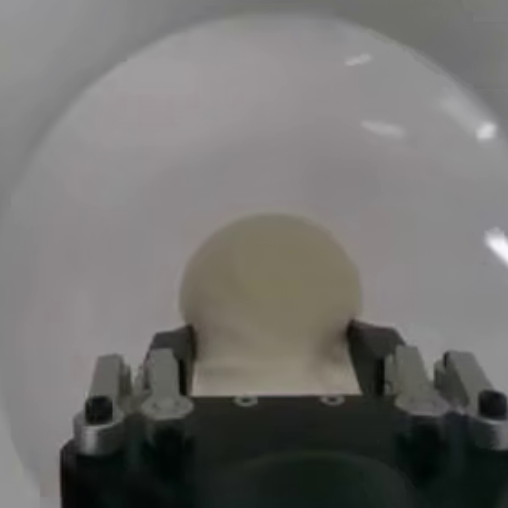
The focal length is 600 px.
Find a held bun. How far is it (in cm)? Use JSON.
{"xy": [271, 294], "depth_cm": 22.7}
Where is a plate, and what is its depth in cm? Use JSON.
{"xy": [98, 204], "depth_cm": 31.2}
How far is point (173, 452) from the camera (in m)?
0.142
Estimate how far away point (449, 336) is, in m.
0.360
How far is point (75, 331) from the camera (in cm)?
31.4
